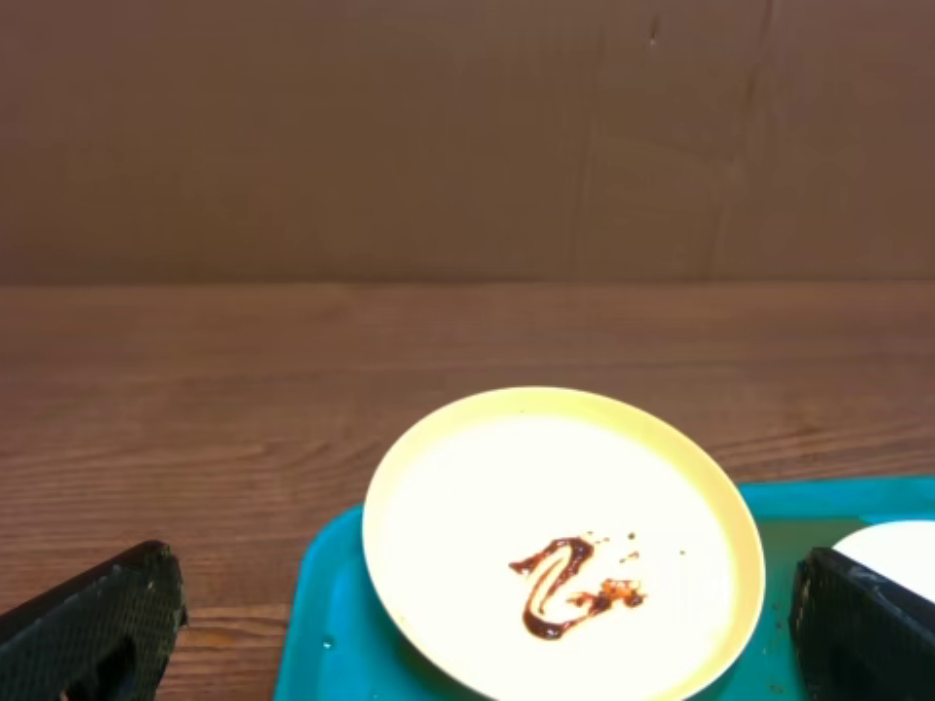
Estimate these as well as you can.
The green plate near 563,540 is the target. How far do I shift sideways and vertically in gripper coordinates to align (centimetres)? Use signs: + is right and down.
3.8, 14.5
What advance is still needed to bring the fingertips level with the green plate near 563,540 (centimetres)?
16.5
